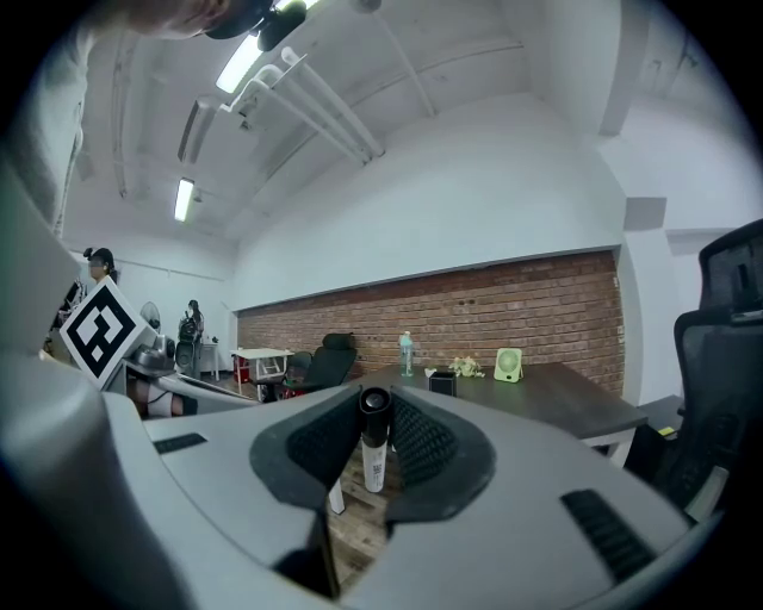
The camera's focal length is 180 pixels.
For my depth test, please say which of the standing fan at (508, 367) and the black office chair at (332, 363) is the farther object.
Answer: The black office chair.
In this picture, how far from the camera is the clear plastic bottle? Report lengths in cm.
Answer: About 109.0 centimetres.
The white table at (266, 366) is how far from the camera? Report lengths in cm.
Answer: About 187.5 centimetres.
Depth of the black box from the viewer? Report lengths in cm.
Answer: About 59.5 centimetres.
